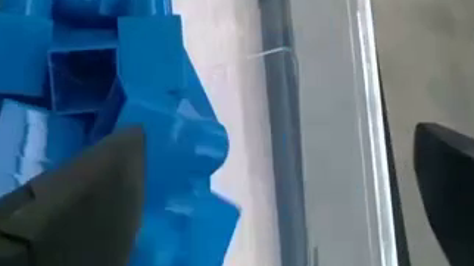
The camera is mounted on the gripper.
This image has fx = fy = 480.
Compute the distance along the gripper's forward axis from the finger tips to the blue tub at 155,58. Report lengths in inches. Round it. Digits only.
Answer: 5
